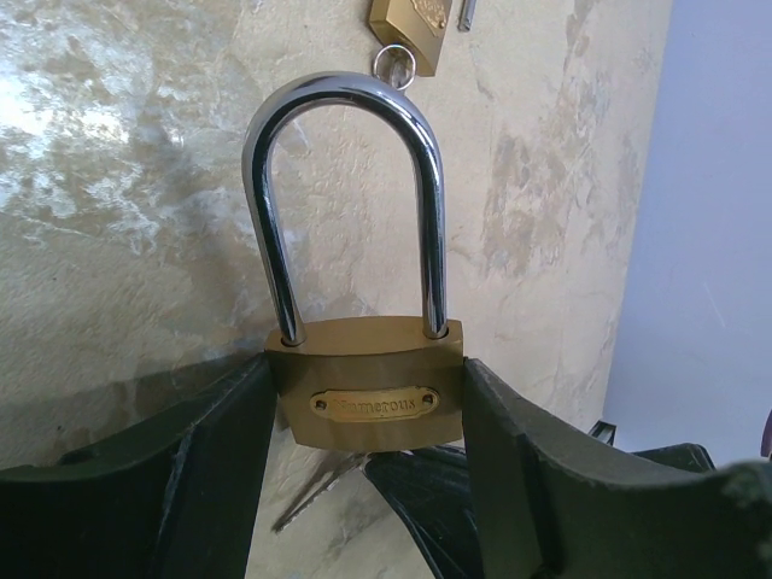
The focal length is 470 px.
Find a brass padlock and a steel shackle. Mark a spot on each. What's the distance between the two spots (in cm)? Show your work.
Brass padlock: at (368, 385), depth ≈ 13.3 cm
Steel shackle: at (352, 89), depth ≈ 9.5 cm
Offset in the image plane ≈ 6.7 cm
Depth offset = 13.3 − 9.5 = 3.8 cm
Straight-line distance = √(offset in the image plane² + depth offset²) = √(6.7² + 3.8²) = 7.7 cm
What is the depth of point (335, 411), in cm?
13.8
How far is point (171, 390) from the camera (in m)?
0.127
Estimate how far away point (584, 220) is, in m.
0.396
